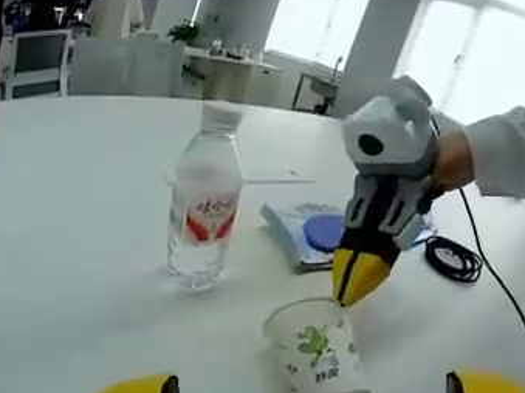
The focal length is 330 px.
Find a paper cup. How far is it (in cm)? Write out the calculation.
Position in the image: (308, 331)
Edges: (281, 371), (353, 342)
Span in the image = sqrt((353 - 281)**2 + (371 - 342)**2) = 78 px
Real span ~ 5.7 cm
Depth = focal length * real span / span in the image = 330 * 5.7 / 78 = 24.1 cm
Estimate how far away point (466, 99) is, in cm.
231.4
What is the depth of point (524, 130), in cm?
26.6
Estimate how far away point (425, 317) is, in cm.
38.1
